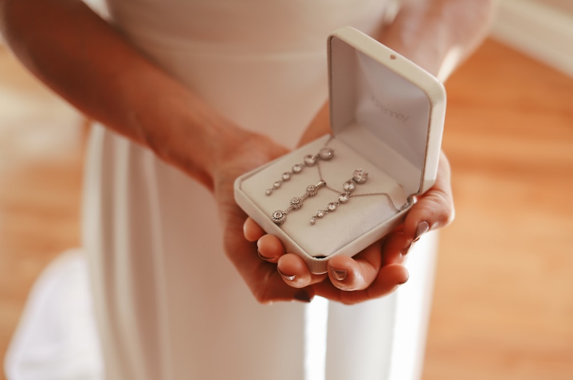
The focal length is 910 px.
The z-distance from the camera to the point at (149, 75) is 557 mm.
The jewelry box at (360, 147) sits 527 mm from the camera.
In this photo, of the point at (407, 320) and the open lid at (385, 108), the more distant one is the point at (407, 320).
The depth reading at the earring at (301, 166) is 514 mm.
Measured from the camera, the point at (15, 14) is 562 mm away.
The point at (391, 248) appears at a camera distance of 481 mm.
